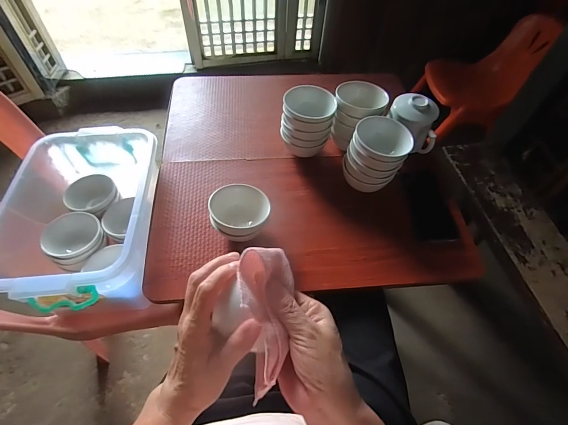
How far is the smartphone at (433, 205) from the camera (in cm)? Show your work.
Opposite edges: (413, 171), (440, 241)
Physical size parallel to the image plane ≈ 14.7 cm
Size in the image = √((440 - 413)² + (241 - 171)²) = 75 px
Focal length ≈ 330 px
Depth = focal length · physical size / size in the image = 330 · 14.7 / 75 = 64.7 cm
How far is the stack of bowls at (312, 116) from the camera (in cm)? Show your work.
Opposite edges: (308, 84), (308, 157)
Physical size parallel to the image plane ≈ 14.7 cm
Size in the image = 157 - 84 = 73 px
Depth = focal length · physical size / size in the image = 330 · 14.7 / 73 = 66.5 cm
